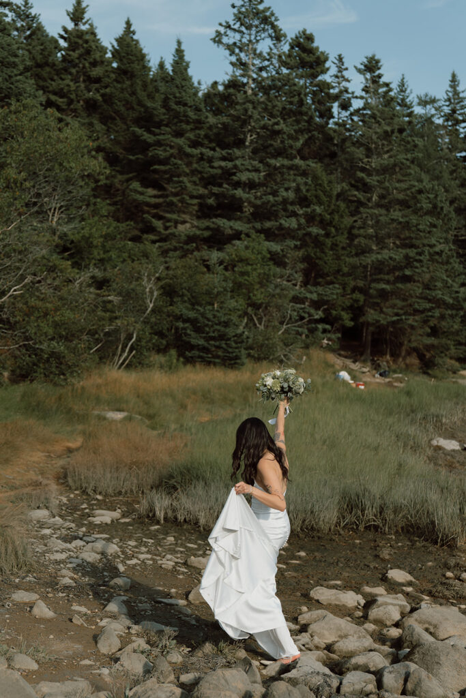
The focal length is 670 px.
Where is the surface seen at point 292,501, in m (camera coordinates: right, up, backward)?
(0.76, -1.96, -8.59)

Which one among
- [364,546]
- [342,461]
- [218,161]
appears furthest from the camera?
[218,161]

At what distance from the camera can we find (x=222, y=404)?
16406 mm

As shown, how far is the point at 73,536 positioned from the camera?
7539 millimetres

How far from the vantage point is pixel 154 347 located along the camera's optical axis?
2289 cm

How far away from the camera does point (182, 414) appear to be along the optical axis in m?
14.9

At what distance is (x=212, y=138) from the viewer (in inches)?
1299

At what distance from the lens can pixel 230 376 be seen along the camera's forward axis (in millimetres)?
20438

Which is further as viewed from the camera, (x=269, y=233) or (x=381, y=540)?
(x=269, y=233)

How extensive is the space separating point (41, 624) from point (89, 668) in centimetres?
80

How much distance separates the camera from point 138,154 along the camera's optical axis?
32.8m

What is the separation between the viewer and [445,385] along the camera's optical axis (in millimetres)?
19672

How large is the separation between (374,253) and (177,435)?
22.4 metres

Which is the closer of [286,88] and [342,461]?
[342,461]

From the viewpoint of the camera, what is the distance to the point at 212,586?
4.35 metres

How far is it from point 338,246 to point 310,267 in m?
1.67

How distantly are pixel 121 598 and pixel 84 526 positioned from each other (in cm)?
250

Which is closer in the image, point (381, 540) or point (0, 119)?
point (381, 540)

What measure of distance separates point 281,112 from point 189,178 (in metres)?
5.85

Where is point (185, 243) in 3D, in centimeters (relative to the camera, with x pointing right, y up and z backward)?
(-225, 496, -3150)

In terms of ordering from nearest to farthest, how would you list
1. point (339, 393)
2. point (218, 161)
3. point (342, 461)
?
point (342, 461)
point (339, 393)
point (218, 161)

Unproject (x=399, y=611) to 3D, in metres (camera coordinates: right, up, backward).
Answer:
(1.52, -2.40, -6.11)

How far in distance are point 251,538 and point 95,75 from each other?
110ft
